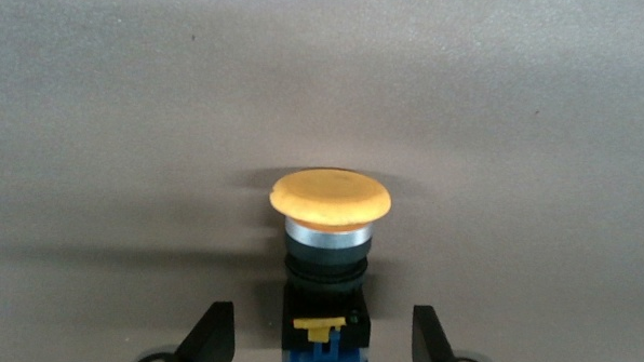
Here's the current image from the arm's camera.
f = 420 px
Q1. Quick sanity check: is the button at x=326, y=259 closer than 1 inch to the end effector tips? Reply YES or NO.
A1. NO

